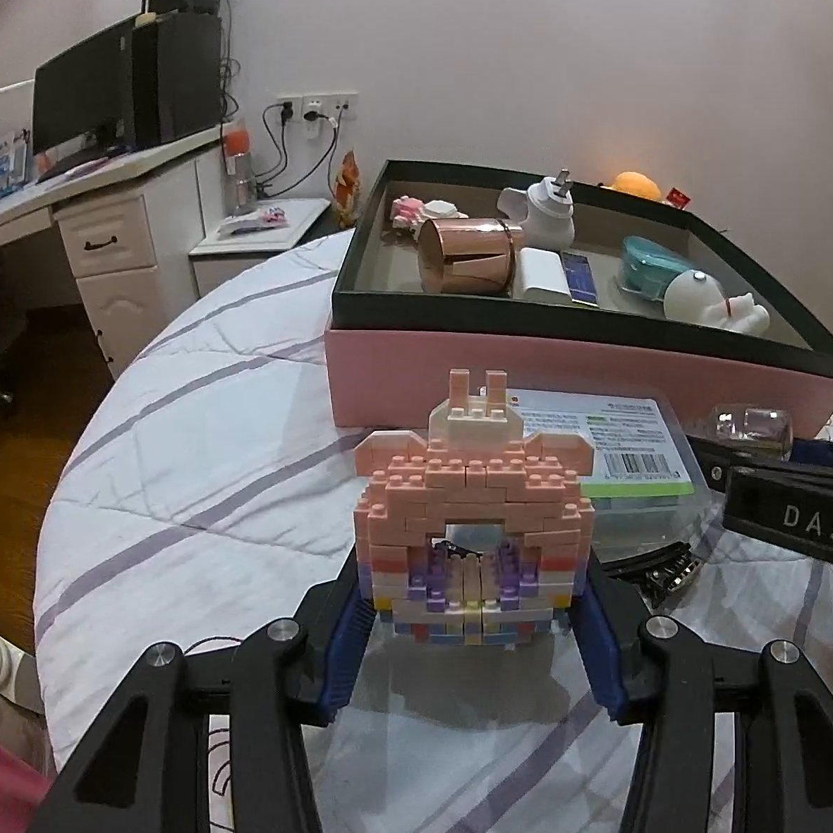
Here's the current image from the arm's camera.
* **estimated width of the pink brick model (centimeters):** 4.9
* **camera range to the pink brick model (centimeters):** 8.4
